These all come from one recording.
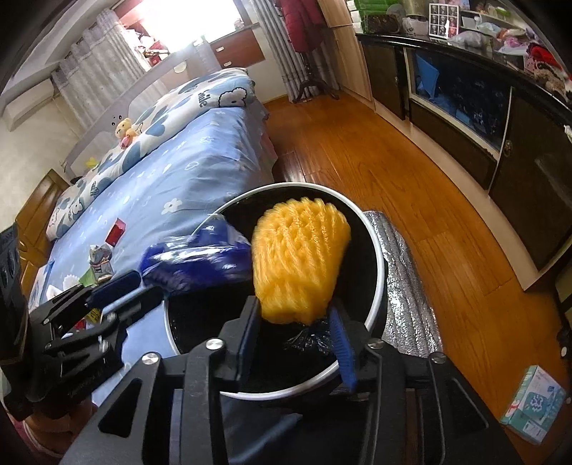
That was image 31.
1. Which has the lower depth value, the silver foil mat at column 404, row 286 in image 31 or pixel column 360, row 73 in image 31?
silver foil mat at column 404, row 286 in image 31
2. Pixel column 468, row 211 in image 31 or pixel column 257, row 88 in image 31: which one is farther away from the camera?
pixel column 257, row 88 in image 31
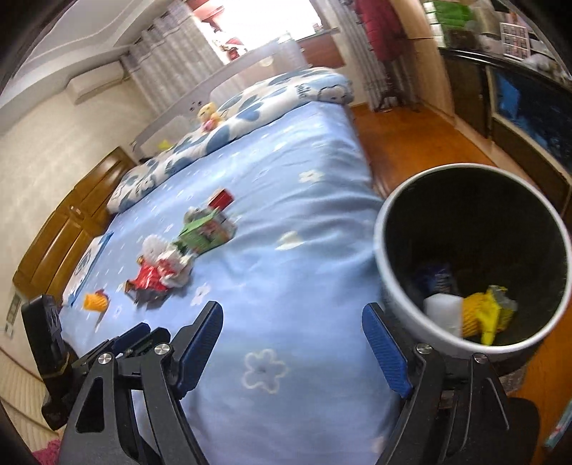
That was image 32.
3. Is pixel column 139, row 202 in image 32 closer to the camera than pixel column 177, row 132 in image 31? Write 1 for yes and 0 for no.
0
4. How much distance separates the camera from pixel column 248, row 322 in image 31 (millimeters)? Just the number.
93
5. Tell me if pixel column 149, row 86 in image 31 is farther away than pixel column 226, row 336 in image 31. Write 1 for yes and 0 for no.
1
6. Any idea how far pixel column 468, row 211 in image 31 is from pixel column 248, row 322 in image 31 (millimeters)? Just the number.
935
